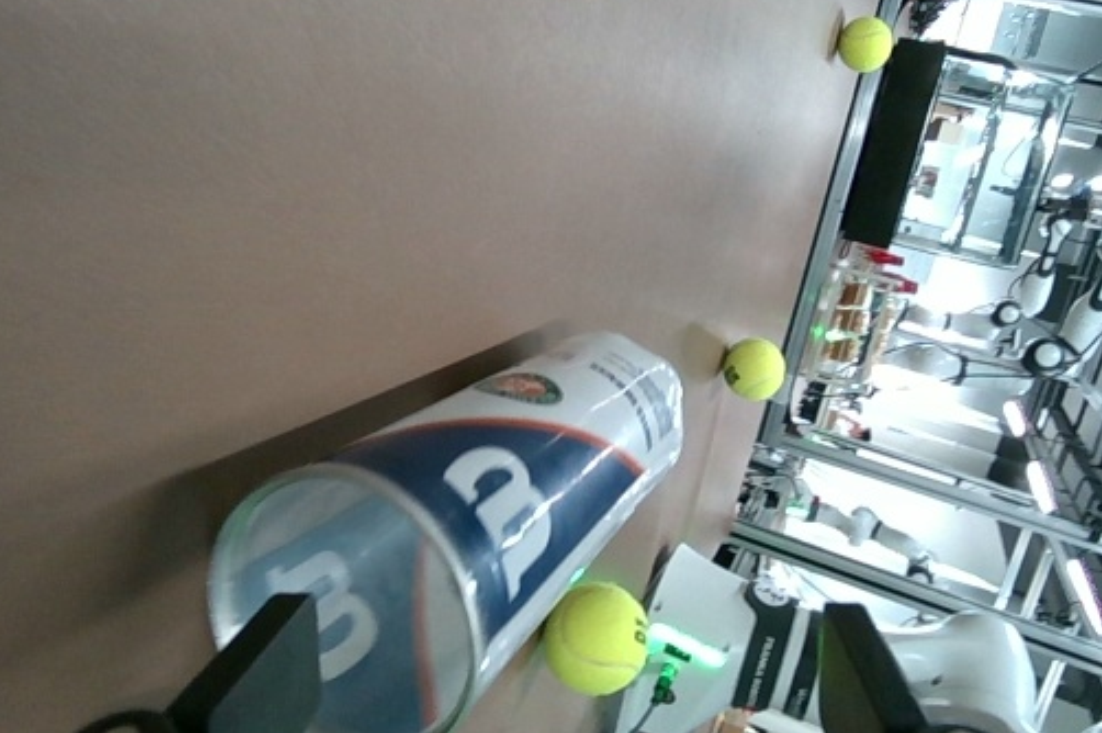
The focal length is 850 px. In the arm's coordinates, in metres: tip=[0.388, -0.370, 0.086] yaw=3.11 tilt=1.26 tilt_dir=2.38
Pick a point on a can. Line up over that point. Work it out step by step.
Can: pixel (444, 532)
Spot straight below the gripper: (180, 491)
Error right in the image ≈ 0.020 m
Error up in the image ≈ -0.014 m
Image right, in the arm's axes = (cos(yaw), sin(yaw)) = (cos(3.11), sin(3.11)) = (-1.000, 0.032)
Image up, in the arm's axes = (-sin(yaw), cos(yaw)) = (-0.032, -1.000)
Move = error right × image right + error up × image up = 0.020 × (-1.000, 0.032) + (-0.014) × (-0.032, -1.000) = (-0.020, 0.015) m
Target = tip + move = (0.388, -0.370) + (-0.020, 0.015) = (0.368, -0.355) m
Length of the move = √((-0.020)² + 0.015²) = 0.025 m
Lined up before moving (within 0.02 m)? 0.025 ≥ 0.02, so no
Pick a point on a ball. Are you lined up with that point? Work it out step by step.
Ball: pixel (596, 630)
Spot straight below the gripper: (180, 491)
Error right in the image ≈ 0.148 m
Error up in the image ≈ -0.336 m
Image right, in the arm's axes = (cos(yaw), sin(yaw)) = (cos(3.11), sin(3.11)) = (-1.000, 0.032)
Image up, in the arm's axes = (-sin(yaw), cos(yaw)) = (-0.032, -1.000)
Move = error right × image right + error up × image up = 0.148 × (-1.000, 0.032) + (-0.336) × (-0.032, -1.000) = (-0.137, 0.341) m
Target = tip + move = (0.388, -0.370) + (-0.137, 0.341) = (0.251, -0.029) m
Length of the move = √((-0.137)² + 0.341²) = 0.367 m
Lined up (within 0.02 m)? 0.367 ≥ 0.02, so no
